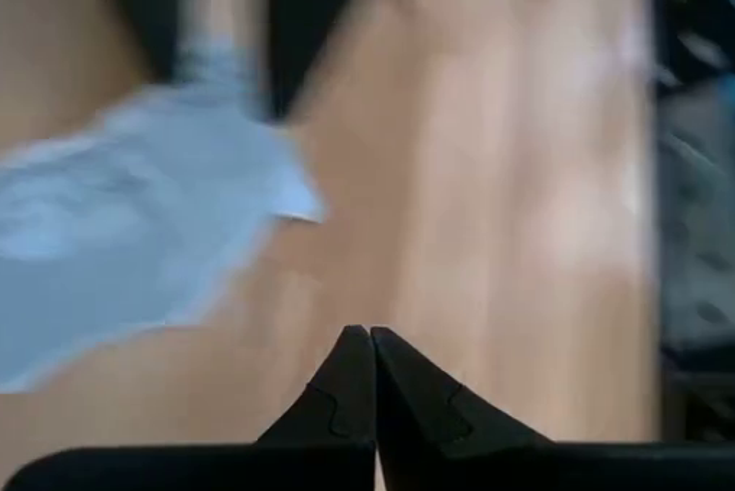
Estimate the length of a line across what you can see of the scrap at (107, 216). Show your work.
Real size ≈ 5.5 cm
Endpoints: (72, 137), (157, 328)
Size in pixels = √((157 − 72)² + (328 − 137)²) = 209 px
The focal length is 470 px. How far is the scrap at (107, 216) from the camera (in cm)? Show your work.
Distance = focal length × real size ÷ size in pixels = 470 × 5.5 ÷ 209 = 12.4 cm
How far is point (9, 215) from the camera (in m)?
0.111
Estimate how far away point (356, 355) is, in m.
0.086
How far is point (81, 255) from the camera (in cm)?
11.8
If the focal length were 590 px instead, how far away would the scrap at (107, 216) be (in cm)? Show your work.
Distance = focal length × real size ÷ size in pixels = 590 × 5.5 ÷ 209 = 15.5 cm
